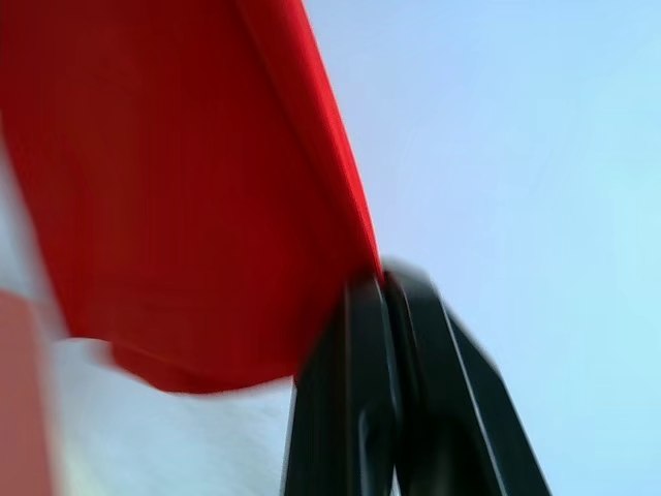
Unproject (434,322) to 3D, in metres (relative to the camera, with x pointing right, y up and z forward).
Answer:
(0.018, -0.013, 0.068)

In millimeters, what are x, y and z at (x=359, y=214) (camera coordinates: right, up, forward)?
(6, 6, 81)

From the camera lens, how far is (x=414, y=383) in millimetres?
62

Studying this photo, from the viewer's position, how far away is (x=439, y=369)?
0.06m

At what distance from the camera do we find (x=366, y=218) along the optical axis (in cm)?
8.1

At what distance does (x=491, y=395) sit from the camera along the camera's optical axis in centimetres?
6.3

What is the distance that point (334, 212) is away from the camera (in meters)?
0.08

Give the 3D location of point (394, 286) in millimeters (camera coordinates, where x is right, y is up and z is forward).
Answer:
(12, -8, 78)

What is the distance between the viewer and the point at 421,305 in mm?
72

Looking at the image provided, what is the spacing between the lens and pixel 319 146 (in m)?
0.08

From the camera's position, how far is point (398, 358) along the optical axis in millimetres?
67

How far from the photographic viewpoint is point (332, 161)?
8.1 cm
